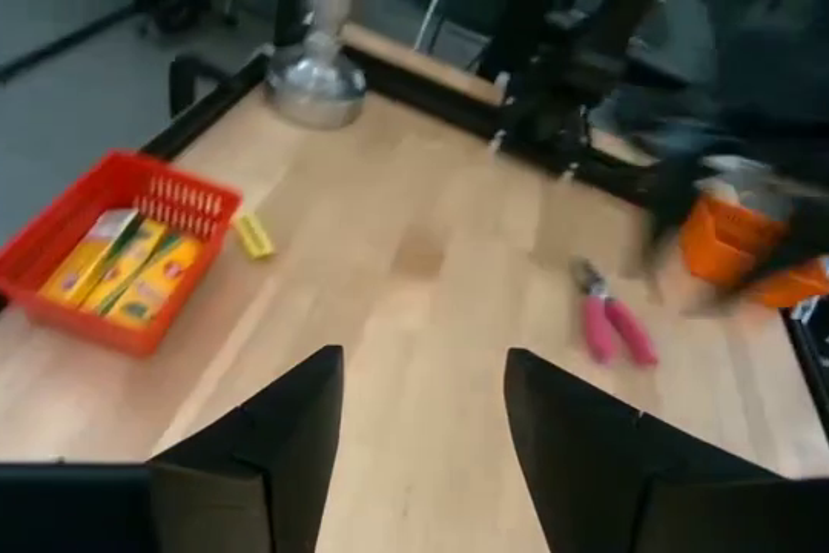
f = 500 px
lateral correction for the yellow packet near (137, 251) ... Left.
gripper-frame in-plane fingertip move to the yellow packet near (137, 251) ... Left by 0.200 m, down by 0.056 m.
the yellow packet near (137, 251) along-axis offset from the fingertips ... 0.279 m.
